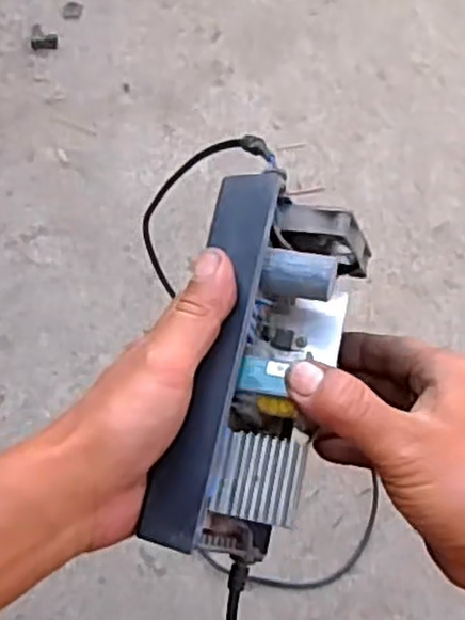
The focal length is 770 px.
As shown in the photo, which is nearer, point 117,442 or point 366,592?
point 117,442

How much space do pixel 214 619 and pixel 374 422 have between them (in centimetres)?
53.8

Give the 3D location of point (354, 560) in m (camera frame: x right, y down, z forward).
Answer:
(0.131, 0.271, 0.822)

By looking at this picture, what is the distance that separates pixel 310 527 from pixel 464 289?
15.00 inches

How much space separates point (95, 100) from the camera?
1.15 m

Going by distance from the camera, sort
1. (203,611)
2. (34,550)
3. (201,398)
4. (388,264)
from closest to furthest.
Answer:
(34,550)
(201,398)
(203,611)
(388,264)

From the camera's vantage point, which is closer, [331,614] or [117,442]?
[117,442]

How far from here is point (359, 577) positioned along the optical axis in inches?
32.12

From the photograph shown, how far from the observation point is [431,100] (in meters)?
1.16

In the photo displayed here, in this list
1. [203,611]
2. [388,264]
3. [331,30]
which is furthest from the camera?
[331,30]

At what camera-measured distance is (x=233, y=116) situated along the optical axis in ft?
3.70

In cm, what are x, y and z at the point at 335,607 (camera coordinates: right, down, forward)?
(10.8, 31.5, 80.1)

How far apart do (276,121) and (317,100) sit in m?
0.08

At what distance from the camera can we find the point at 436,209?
1.08m

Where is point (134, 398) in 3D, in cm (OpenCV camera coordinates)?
(-4.2, 3.8, 32.7)

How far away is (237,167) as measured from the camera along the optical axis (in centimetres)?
106.8

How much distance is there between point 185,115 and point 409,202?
342 millimetres

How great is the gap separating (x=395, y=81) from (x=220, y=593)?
0.78 m

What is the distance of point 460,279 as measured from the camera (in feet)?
3.34

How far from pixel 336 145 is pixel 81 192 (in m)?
0.37

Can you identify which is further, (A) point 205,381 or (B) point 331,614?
(B) point 331,614

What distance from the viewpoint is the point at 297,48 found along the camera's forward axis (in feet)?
3.96

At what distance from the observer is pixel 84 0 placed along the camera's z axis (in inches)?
48.84
